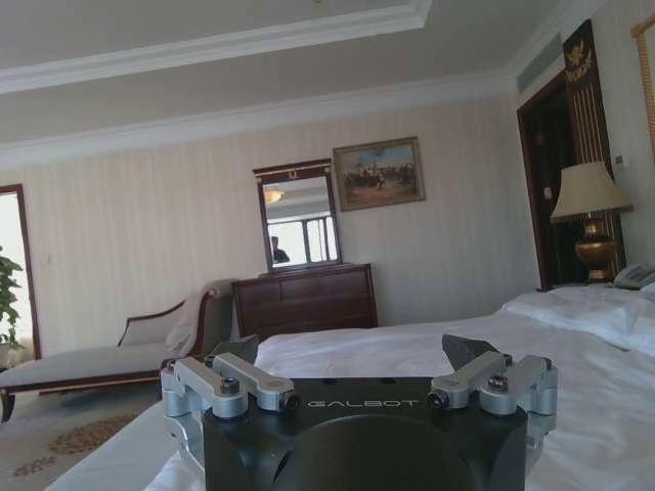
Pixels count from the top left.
### What depth does the camera see the bed at [614, 409] at? Measure in feet.
2.4 feet

### Quick one: depth of pixel [94, 248]? Measure in feet.
12.7 feet

### Estimate the distance that separates pixel [449, 146] and pixel [301, 305]. Measure in feet.
6.5 feet

### From the camera, how far is pixel [301, 305]? Measure in feet.
10.8 feet

### Depth estimate for pixel [18, 121], please. Measure in feet.
11.1 feet

### From this vantage point, how far off is pixel [31, 223]? Measure in feet.
12.8 feet

### From the camera, how far is pixel [366, 196]? Measure in feet.
12.3 feet

### distance camera pixel [449, 146]
Measure in feet.
12.2 feet

